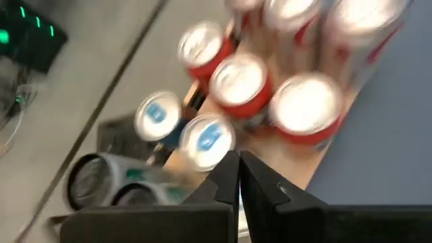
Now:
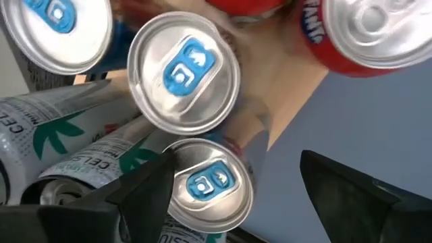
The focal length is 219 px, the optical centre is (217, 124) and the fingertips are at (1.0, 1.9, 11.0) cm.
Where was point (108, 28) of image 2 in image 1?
[175, 122]
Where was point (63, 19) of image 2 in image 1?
[157, 118]
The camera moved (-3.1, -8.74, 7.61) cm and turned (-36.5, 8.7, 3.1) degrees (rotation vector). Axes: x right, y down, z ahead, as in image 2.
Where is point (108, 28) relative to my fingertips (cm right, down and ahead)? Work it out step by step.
Same point in image 1: (175, 122)
Lens distortion: small
With the camera's turn undone = (175, 122) rotated by (36.5, -8.7, -3.1) degrees = (117, -41)
Parallax in y = -41 − 28 = -69 px
Pixels from centre = -41 − 124 = -165 px
Depth = (focal length × move down − pixels from centre × move ahead) ÷ parallax = (219 × (-8.74) − (-165) × 7.61) ÷ (-69) = (-1914.06 − (-1255.65)) ÷ (-69) = -658.41 ÷ (-69) = 9.5 cm
Right of the camera = (x − centre x) × depth ÷ focal length = (108 − 217) × 9.5 ÷ 219 = -4.7 cm
Down from the camera = (y − centre y) × depth ÷ focal length = (28 − 124) × 9.5 ÷ 219 = -4.2 cm
Offset = (right, down, depth) − fingertips = (-4.7, -4.2, 9.5) − (1.0, 1.9, 11.0) = (-5.7, -6.1, -1.5) cm
Between the fingers? no
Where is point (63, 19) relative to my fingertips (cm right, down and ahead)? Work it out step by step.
Same point in image 1: (157, 118)
Lens distortion: small
With the camera's turn undone = (157, 118) rotated by (36.5, -8.7, -3.1) degrees = (91, -48)
Parallax in y = -48 − 19 = -67 px
Pixels from centre = -48 − 124 = -172 px
Depth = (focal length × move down − pixels from centre × move ahead) ÷ parallax = (219 × (-8.74) − (-172) × 7.61) ÷ (-67) = (-1914.06 − (-1308.92)) ÷ (-67) = -605.14 ÷ (-67) = 9.0 cm
Right of the camera = (x − centre x) × depth ÷ focal length = (63 − 217) × 9.0 ÷ 219 = -6.3 cm
Down from the camera = (y − centre y) × depth ÷ focal length = (19 − 124) × 9.0 ÷ 219 = -4.3 cm
Offset = (right, down, depth) − fingertips = (-6.3, -4.3, 9.0) − (1.0, 1.9, 11.0) = (-7.3, -6.2, -2.0) cm
Between the fingers? no
